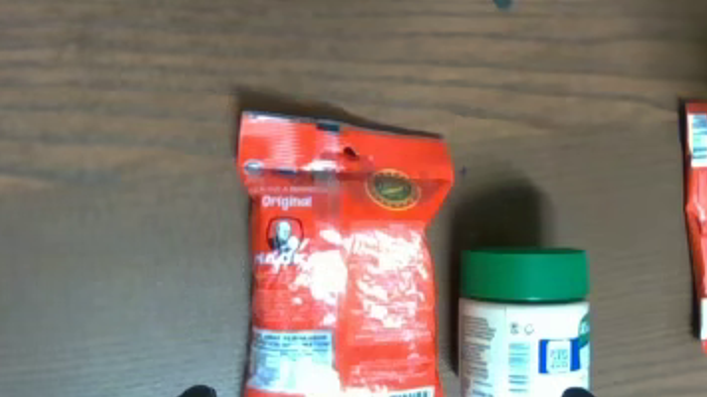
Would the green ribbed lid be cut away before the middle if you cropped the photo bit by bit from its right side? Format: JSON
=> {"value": "yes"}
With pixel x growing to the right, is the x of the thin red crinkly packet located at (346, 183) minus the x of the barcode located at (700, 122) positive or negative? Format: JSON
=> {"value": "negative"}
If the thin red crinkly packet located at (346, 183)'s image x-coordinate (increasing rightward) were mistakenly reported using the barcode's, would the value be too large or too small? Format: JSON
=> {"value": "too large"}
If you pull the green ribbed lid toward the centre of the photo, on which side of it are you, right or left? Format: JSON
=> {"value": "left"}
